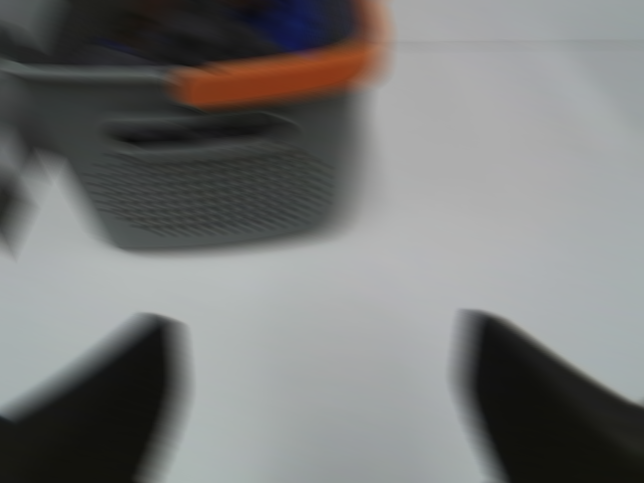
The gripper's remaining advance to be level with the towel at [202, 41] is 15.5 inches.
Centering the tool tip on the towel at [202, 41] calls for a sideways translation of 4.1 inches left.
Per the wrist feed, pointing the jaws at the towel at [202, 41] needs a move up.
